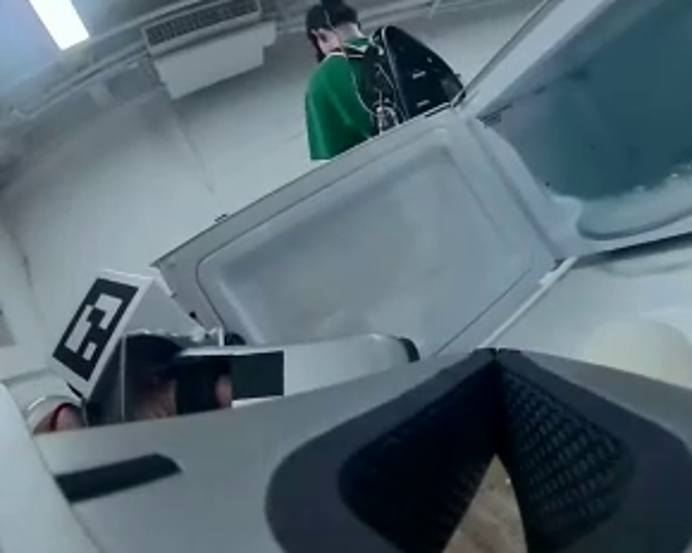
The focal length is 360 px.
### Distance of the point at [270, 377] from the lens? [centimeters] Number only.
16.8

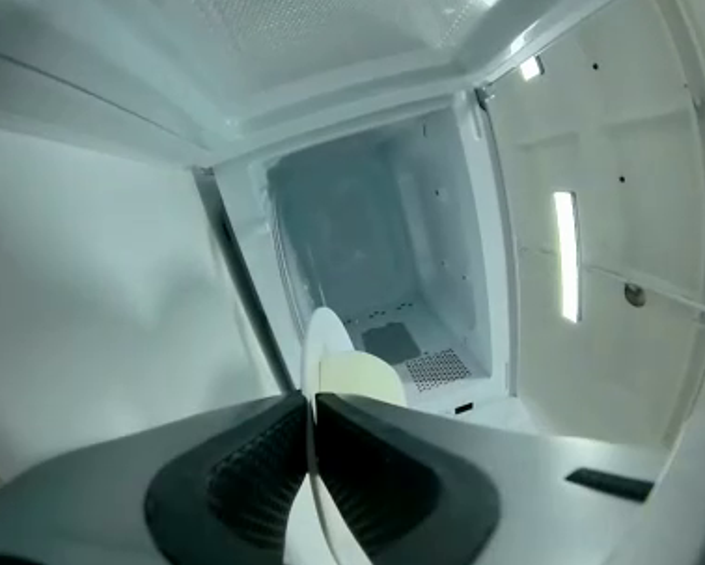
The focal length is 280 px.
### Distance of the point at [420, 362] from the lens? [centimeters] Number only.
35.6

